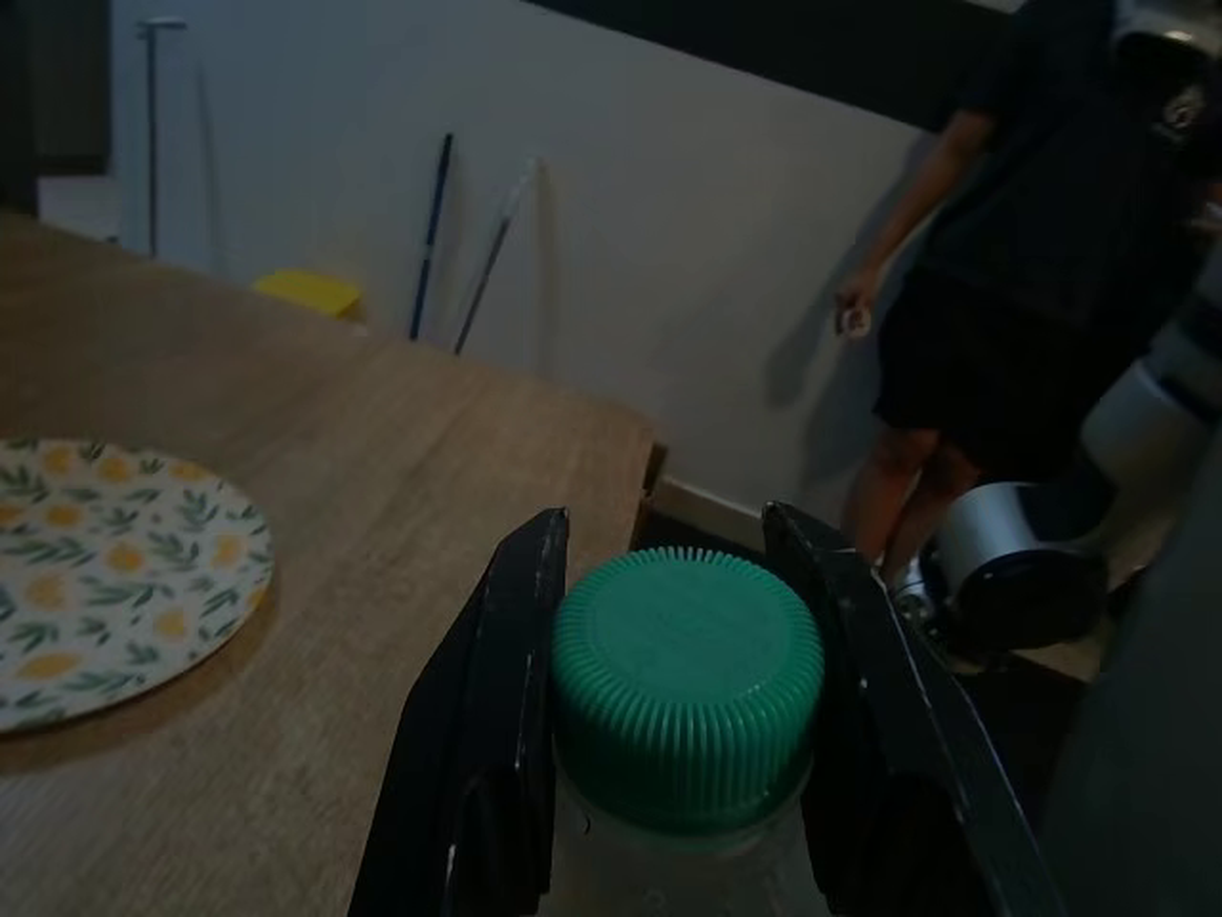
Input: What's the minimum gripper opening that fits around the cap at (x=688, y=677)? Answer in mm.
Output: Close to 25 millimeters.
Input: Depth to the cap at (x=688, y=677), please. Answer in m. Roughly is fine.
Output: That's 0.07 meters.
